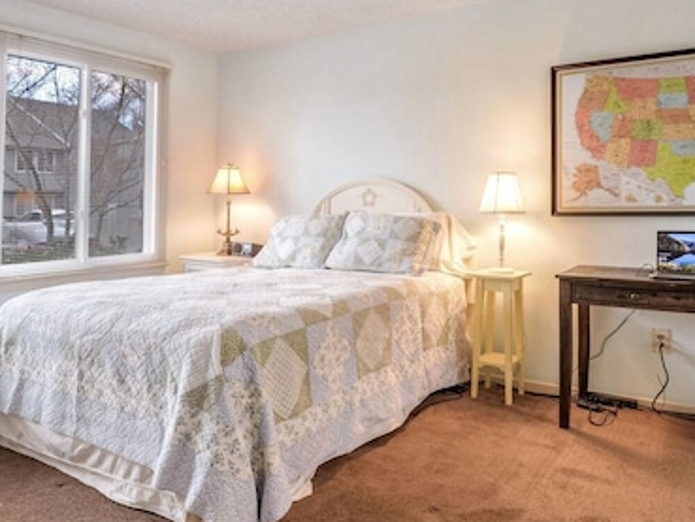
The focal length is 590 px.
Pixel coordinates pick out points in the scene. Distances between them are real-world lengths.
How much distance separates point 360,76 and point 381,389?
2380 millimetres

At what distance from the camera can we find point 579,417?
3.08m

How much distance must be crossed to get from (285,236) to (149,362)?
1888 mm

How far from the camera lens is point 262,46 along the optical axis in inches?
184

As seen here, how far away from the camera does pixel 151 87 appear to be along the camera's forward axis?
4.54 meters

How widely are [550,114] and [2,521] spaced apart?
320 centimetres

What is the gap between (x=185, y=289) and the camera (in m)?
2.86

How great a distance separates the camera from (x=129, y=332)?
2.24 metres

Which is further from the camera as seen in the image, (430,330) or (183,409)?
(430,330)

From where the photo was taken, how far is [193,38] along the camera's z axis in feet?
14.9

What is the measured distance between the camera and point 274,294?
268 centimetres

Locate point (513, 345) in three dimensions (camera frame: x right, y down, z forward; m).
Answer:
(1.00, 0.50, 3.52)

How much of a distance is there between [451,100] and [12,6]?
9.23 ft

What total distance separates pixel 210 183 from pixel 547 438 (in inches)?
134

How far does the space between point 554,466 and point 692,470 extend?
559mm

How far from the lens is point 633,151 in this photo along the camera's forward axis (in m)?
3.13

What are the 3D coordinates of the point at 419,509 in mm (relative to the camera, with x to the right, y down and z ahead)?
(261, 881, 2181)

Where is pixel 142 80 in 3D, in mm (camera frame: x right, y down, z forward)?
(-1553, -1383, 4459)

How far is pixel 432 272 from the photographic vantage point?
348 cm

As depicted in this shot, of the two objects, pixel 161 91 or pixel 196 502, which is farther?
pixel 161 91

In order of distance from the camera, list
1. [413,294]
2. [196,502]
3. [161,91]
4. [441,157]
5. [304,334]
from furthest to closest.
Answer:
[161,91] → [441,157] → [413,294] → [304,334] → [196,502]

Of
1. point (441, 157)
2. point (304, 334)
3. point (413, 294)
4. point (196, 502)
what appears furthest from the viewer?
point (441, 157)

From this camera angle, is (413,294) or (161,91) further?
(161,91)
